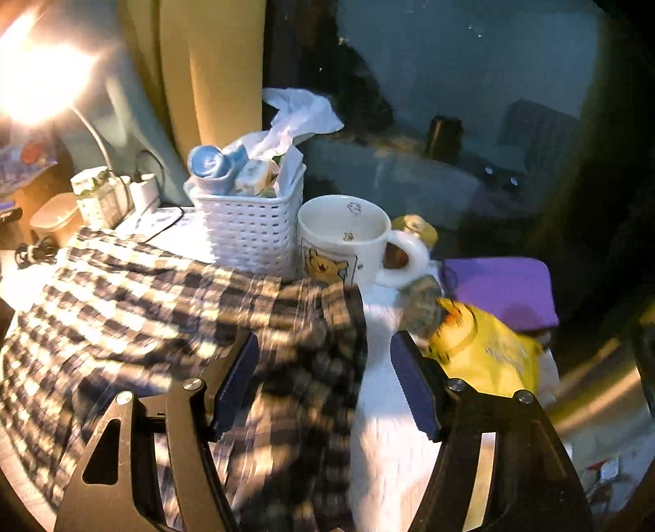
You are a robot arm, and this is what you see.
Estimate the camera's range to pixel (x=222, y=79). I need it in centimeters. 18.9 cm
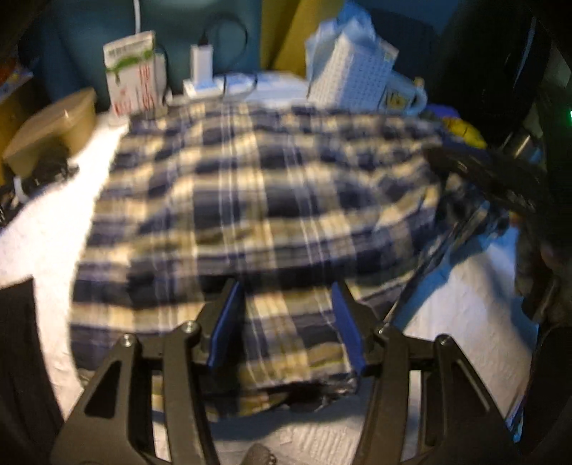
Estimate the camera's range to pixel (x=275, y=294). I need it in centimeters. 12.0 cm
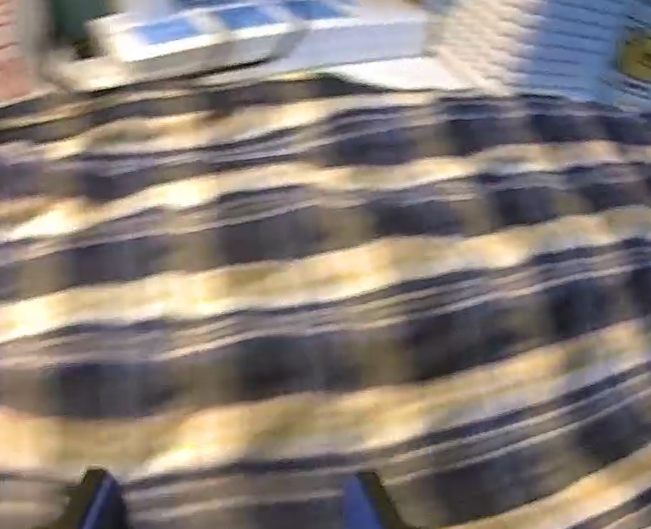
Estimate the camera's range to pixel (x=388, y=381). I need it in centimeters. 13.6 cm
